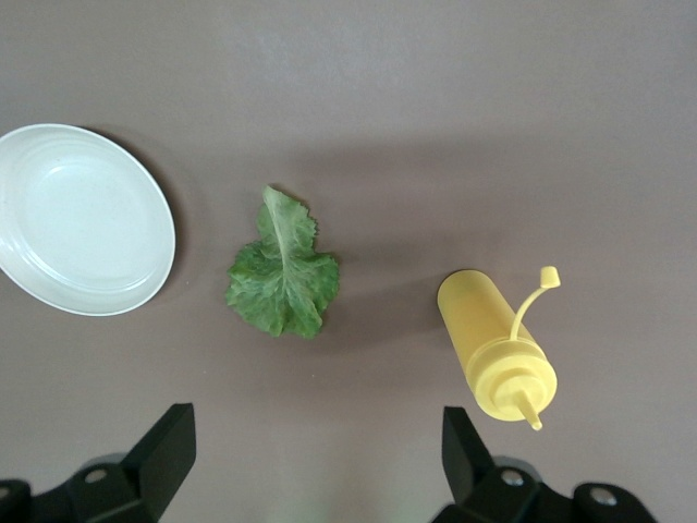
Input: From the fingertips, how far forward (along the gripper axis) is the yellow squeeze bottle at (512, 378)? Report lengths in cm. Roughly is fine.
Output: Along where the gripper points, the separation between its tips and the yellow squeeze bottle at (512, 378) is 13 centimeters.
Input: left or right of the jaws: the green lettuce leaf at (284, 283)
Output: The green lettuce leaf at (284, 283) lies to the gripper's left.
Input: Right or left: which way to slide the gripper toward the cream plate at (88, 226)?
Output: To center on the cream plate at (88, 226), the arm must translate left.
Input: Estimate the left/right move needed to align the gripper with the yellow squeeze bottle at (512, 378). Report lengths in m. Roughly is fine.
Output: To line the gripper up with the yellow squeeze bottle at (512, 378), it needs to move 0.13 meters right.
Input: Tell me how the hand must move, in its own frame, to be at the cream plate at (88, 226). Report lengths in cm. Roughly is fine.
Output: The TCP reaches the cream plate at (88, 226) after a tool-frame translation of 26 centimeters left, 7 centimeters up and 29 centimeters forward.
